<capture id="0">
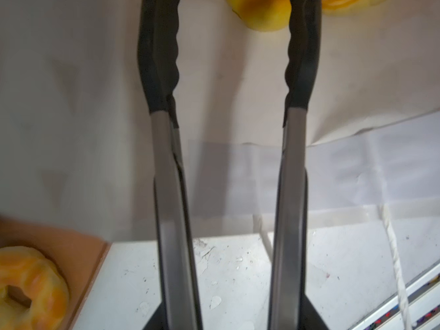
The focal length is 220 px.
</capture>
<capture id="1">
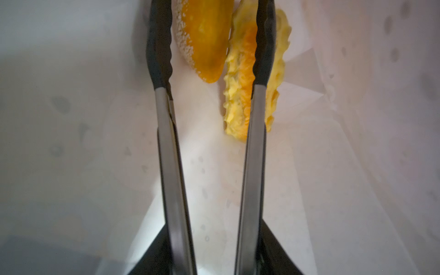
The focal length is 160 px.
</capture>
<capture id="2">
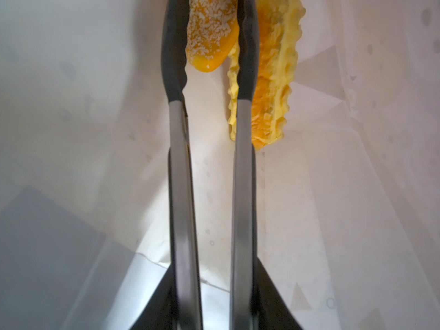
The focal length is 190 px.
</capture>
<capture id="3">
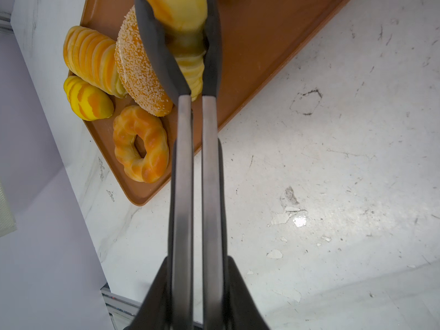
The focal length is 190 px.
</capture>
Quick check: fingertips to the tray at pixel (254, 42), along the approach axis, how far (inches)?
about 5.5 in

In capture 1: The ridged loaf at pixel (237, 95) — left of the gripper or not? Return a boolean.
false

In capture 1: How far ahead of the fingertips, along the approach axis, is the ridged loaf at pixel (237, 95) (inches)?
about 4.4 in

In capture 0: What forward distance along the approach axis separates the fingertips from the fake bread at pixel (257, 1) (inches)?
about 6.0 in

